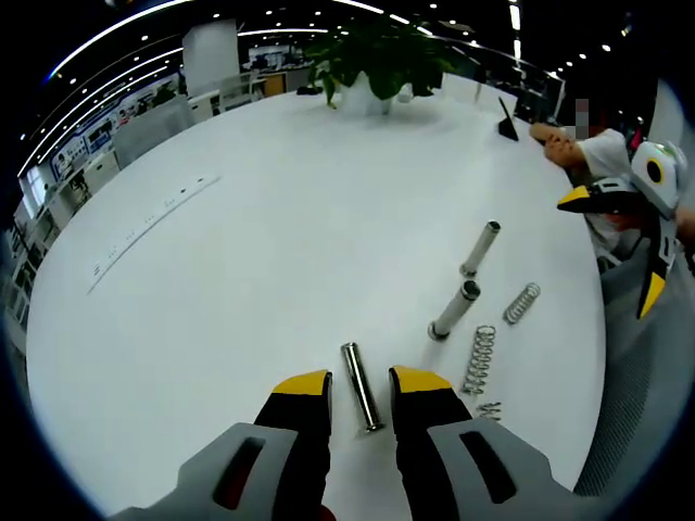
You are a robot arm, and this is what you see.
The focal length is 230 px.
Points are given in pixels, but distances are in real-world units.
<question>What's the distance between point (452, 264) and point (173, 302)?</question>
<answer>266 millimetres.</answer>
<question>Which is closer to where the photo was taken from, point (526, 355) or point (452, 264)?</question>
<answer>Point (526, 355).</answer>
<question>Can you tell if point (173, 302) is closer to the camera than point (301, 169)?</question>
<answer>Yes.</answer>
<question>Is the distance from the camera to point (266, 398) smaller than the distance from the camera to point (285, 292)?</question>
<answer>Yes.</answer>
